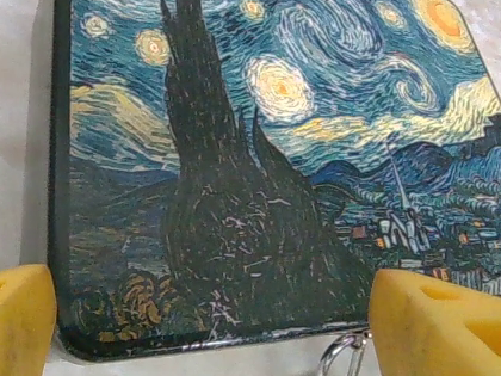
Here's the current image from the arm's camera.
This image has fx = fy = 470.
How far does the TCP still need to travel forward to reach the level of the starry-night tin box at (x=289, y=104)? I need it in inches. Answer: 4.0
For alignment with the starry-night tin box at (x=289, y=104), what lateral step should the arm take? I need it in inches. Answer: right 1.2
